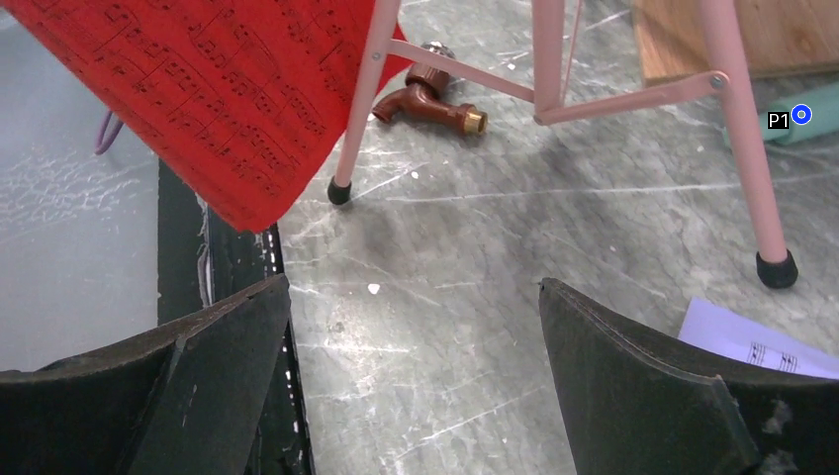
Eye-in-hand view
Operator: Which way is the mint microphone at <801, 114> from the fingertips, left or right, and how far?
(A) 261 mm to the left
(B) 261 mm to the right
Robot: (B) 261 mm to the right
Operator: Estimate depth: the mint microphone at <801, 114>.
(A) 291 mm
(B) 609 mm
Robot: (A) 291 mm
